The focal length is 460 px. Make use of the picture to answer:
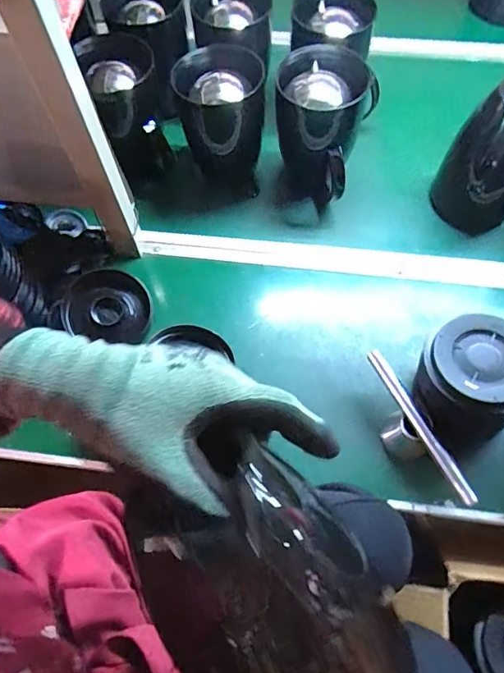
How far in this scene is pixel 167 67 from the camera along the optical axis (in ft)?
2.082

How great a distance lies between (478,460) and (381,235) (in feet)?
1.193

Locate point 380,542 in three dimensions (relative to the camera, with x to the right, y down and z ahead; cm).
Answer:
(13.2, 21.3, 47.5)

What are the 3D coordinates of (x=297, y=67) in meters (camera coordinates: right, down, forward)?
(0.064, -0.379, 0.648)

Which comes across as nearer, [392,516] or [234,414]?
[234,414]

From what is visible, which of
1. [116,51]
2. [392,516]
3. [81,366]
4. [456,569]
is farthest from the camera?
[116,51]

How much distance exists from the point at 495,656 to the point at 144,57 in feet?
2.974

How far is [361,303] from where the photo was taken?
0.675 metres

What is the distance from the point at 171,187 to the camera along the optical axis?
0.781 meters

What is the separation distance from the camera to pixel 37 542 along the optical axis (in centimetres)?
43.9

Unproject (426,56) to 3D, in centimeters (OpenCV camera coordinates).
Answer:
(31.2, -50.2, 82.4)

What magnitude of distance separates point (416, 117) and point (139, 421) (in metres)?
0.778

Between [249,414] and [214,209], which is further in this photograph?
[214,209]

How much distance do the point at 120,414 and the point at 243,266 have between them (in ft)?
1.643

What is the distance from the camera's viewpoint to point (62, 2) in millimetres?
448

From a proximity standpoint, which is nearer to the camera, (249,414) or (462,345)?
(249,414)

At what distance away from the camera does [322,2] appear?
690mm

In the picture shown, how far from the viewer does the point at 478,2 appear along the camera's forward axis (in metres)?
0.945

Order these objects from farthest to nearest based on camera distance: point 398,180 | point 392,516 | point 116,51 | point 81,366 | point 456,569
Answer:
1. point 398,180
2. point 116,51
3. point 456,569
4. point 392,516
5. point 81,366

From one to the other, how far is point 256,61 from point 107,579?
68.8cm

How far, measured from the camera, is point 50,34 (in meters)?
0.451

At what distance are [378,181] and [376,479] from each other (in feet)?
1.523

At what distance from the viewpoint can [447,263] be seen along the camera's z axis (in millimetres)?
698
